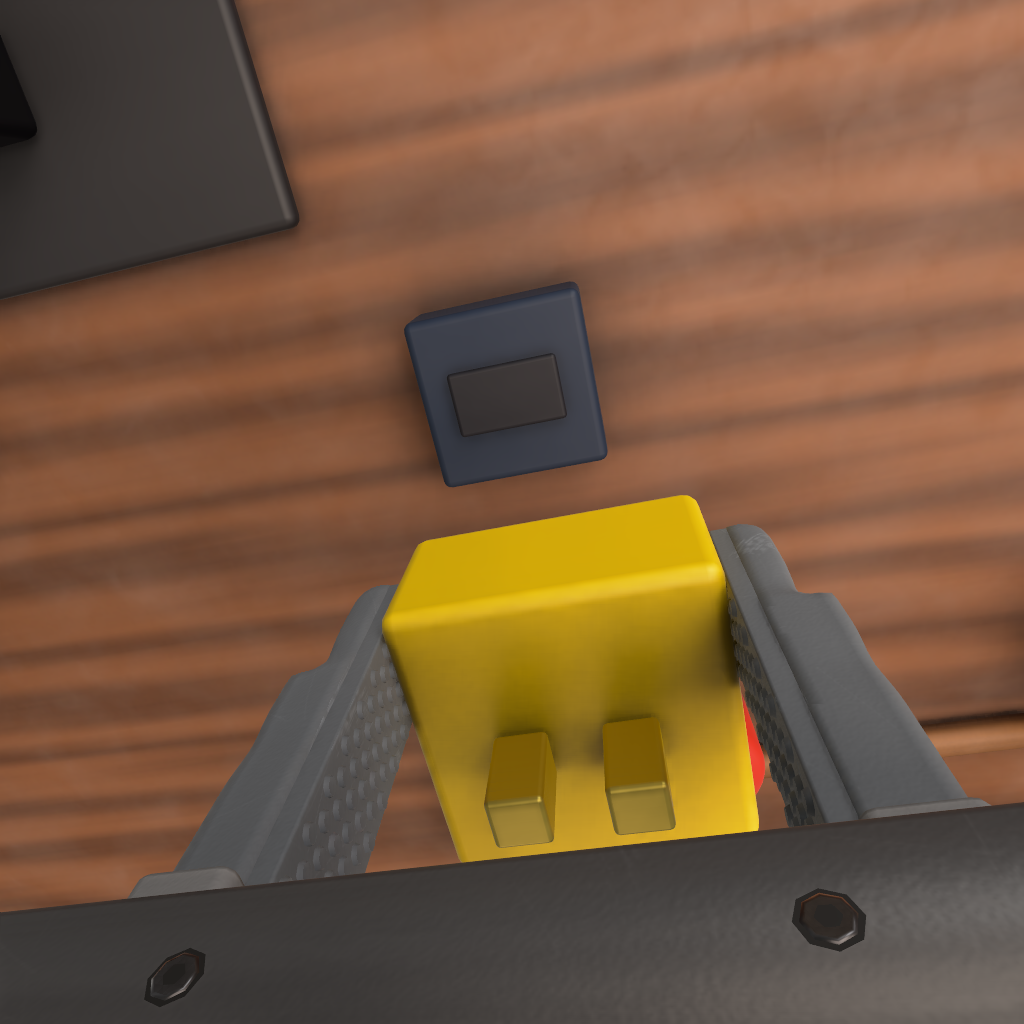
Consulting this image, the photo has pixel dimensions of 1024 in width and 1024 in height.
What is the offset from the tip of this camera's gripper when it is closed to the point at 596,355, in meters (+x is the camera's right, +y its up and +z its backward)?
(0.031, 0.094, -0.214)

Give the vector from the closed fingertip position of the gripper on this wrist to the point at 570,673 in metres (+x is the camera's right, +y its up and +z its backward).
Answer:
(0.000, -0.010, 0.021)

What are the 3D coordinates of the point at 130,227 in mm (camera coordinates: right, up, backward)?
(-176, 131, -346)

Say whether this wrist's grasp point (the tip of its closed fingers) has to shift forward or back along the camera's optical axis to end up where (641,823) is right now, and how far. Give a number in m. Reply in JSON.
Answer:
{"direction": "back", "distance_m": 0.031}

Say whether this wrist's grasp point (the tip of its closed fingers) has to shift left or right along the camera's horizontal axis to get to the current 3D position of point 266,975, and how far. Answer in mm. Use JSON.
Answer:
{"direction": "left", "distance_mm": 29}

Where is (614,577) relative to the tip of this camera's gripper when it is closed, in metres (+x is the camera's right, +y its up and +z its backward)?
(0.007, 0.007, 0.026)

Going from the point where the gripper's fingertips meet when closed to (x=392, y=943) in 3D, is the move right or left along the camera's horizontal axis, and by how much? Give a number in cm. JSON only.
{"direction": "left", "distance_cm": 1.9}

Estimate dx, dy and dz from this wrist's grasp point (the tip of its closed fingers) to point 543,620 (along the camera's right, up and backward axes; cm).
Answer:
(-0.5, -0.1, 2.5)

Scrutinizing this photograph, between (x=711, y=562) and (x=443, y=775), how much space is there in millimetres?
64

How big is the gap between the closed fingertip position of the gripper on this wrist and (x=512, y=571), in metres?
0.02

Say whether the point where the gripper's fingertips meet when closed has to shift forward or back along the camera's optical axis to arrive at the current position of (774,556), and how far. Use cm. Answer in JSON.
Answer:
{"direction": "back", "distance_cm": 2.4}

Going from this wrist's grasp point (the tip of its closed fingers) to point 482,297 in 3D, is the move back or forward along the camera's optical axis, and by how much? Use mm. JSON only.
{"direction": "forward", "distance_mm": 207}

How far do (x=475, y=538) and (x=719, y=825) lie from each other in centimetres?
7.2

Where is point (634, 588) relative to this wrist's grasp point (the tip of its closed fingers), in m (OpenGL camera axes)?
(0.010, 0.005, 0.028)

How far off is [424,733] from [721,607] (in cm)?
5.8

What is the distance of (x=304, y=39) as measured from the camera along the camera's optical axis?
0.32 m

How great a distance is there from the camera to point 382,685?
129 millimetres

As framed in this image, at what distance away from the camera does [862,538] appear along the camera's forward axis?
0.39 m

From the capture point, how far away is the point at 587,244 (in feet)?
1.14

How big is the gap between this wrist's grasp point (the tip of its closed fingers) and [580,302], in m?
0.21
